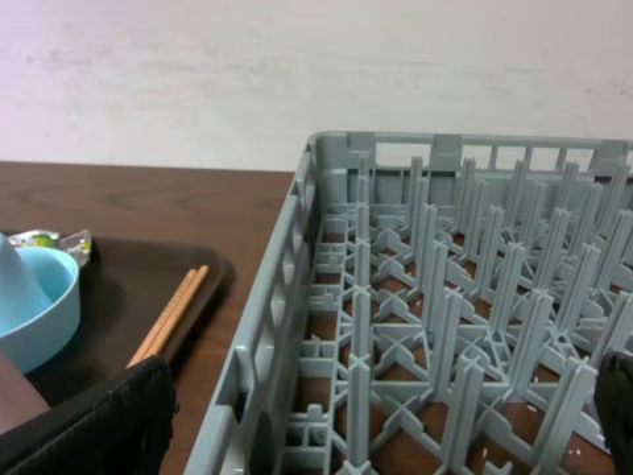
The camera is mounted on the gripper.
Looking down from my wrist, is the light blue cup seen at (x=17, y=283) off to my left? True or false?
true
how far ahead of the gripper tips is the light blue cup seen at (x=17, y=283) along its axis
~17.3 centimeters
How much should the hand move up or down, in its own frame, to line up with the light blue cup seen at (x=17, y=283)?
7.6 centimeters down
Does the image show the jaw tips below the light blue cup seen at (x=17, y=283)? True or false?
true
